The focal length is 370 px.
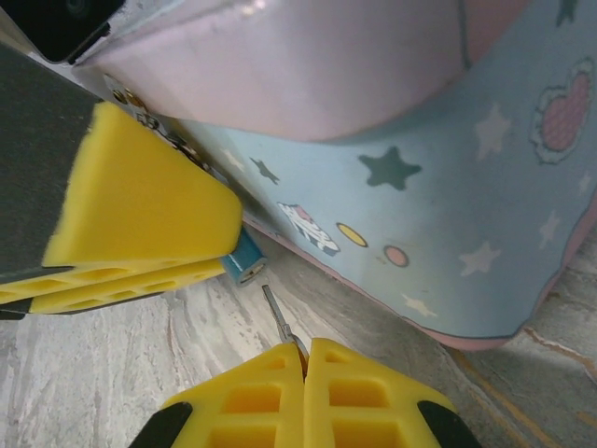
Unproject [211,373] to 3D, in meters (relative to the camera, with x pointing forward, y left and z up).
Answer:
(0.147, 0.036, -0.060)

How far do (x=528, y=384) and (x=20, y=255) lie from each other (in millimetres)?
109

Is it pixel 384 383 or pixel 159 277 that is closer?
pixel 384 383

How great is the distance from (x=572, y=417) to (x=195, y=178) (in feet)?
0.31

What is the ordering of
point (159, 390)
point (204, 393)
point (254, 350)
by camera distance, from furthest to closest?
point (159, 390) → point (254, 350) → point (204, 393)

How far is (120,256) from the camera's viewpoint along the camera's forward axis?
72 mm

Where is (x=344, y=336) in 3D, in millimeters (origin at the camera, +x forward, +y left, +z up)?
(118, -15, -36)

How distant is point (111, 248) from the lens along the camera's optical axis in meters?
0.07

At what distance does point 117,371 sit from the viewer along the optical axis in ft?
0.62

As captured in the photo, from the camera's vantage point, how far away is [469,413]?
0.09 meters

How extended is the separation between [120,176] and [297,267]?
0.09 m

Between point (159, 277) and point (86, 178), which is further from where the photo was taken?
point (159, 277)

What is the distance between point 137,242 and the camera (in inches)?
2.93

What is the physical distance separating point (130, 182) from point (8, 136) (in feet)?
0.07

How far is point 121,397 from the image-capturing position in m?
0.18

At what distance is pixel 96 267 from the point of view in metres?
0.07

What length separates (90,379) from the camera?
7.98 inches

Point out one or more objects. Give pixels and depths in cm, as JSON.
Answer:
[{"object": "key", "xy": [277, 318], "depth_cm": 13.9}, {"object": "blue padlock", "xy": [244, 264], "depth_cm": 9.6}]
